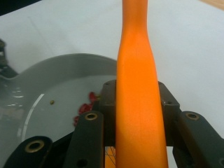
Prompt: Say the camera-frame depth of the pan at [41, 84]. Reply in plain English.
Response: The distance from the camera to the pan at [41, 84] is 8.6 inches.

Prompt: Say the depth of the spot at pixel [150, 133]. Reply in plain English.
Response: The distance from the camera to the spot at pixel [150, 133] is 2.6 inches.

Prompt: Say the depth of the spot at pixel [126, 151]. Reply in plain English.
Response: The distance from the camera to the spot at pixel [126, 151] is 2.5 inches.

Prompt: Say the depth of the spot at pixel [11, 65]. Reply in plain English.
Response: The distance from the camera to the spot at pixel [11, 65] is 10.1 inches.

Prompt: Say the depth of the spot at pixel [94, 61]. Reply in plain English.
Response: The distance from the camera to the spot at pixel [94, 61] is 8.4 inches.

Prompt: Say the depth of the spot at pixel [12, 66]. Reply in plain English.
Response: The distance from the camera to the spot at pixel [12, 66] is 10.1 inches.

